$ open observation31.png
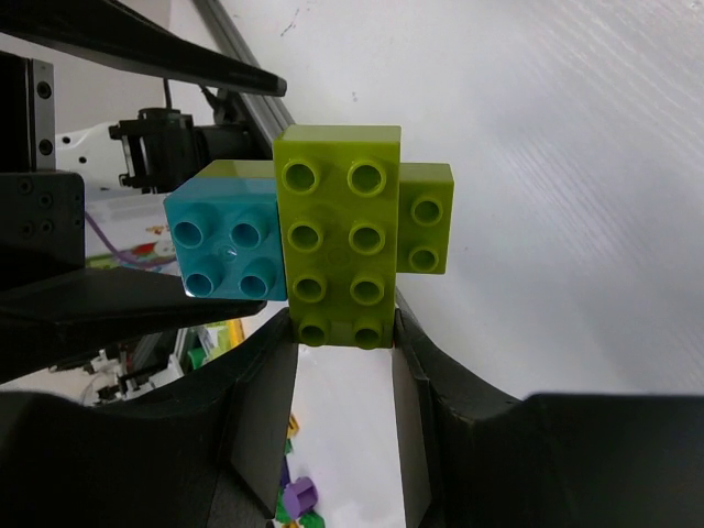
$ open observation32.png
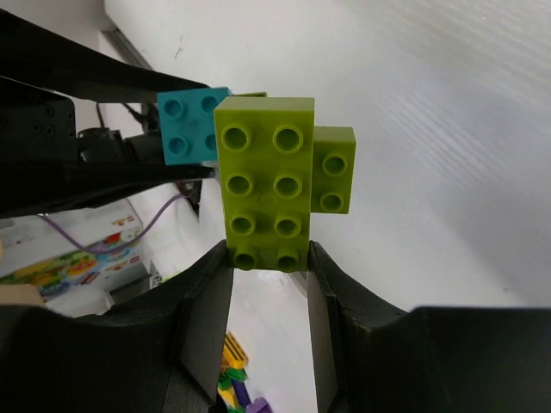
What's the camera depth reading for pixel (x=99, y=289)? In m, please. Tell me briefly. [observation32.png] 2.503 m from the camera.
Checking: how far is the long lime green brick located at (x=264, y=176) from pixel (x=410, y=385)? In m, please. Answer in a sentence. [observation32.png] The distance is about 0.084 m.
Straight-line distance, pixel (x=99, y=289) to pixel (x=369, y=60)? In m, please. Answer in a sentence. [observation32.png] I get 2.784 m.
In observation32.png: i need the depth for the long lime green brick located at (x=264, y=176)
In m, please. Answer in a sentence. The long lime green brick located at (x=264, y=176) sits about 0.112 m away.
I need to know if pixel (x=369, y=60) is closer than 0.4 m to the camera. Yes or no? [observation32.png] yes
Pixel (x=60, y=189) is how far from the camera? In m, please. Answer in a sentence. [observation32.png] Its depth is about 0.133 m.
